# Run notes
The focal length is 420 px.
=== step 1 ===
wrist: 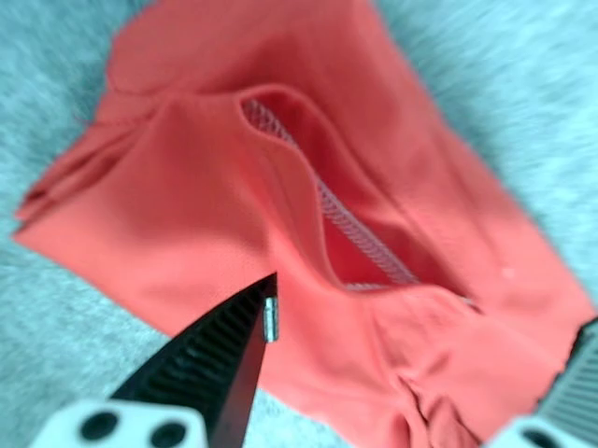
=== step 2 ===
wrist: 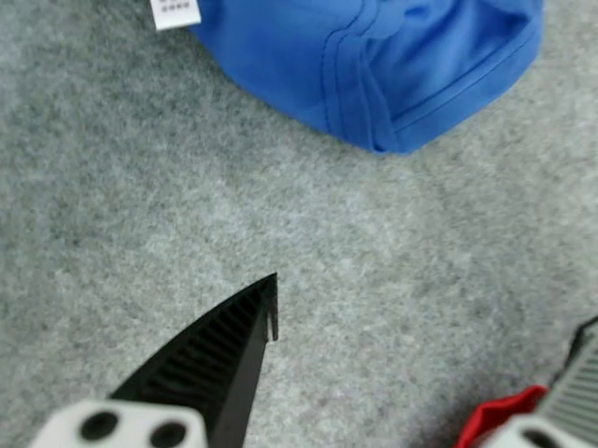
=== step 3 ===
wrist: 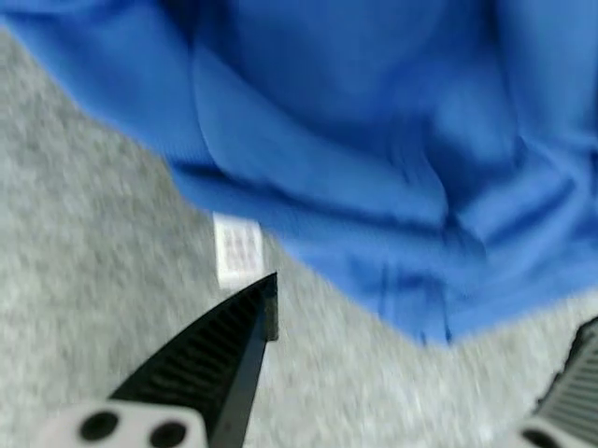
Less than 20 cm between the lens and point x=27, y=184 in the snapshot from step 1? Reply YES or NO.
YES
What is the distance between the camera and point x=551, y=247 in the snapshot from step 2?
The camera is 19.9 cm from point x=551, y=247 in the snapshot from step 2.
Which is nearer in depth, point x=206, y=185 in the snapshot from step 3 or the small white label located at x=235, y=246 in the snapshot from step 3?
The nearer one is point x=206, y=185 in the snapshot from step 3.
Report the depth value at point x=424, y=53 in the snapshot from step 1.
Maybe 13.2 cm.
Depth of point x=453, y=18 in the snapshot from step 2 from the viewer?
I'd say 18.3 cm.
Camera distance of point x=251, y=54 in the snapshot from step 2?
15.8 cm, roughly.
